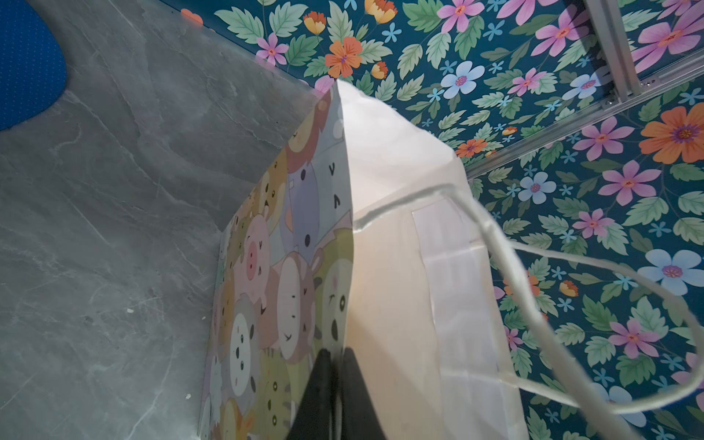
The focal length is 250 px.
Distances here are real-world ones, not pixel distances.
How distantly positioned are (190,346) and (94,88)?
1.003 ft

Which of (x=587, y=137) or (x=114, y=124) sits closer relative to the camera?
(x=114, y=124)

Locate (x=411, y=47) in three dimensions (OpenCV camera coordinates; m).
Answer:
(0.139, -0.315, 0.473)

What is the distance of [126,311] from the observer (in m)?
0.252

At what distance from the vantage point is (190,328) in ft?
0.914

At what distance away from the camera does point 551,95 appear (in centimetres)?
59.1

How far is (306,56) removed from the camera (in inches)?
18.79

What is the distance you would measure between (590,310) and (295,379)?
803mm

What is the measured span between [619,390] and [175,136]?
3.164 ft

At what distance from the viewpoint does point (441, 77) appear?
21.00 inches

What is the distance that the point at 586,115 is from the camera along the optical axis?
62.7cm

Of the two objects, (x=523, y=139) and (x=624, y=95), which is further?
(x=523, y=139)

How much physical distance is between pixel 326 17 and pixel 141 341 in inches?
20.00

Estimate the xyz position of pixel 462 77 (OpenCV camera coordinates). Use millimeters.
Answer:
(270, -296, 536)

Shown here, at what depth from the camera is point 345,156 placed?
9.6 cm

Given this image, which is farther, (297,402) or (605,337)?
(605,337)

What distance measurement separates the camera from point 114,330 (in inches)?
9.54

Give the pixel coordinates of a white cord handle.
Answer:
(518, 280)
